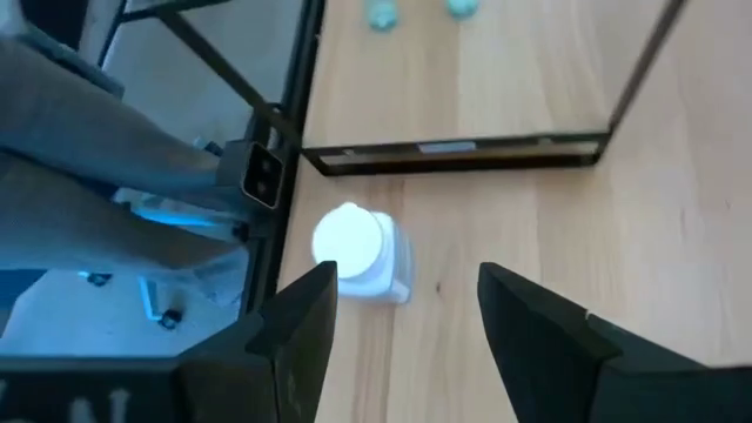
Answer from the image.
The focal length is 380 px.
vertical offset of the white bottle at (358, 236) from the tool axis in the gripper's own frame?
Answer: down: 28 mm
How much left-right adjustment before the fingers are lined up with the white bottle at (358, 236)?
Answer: left: 19 mm
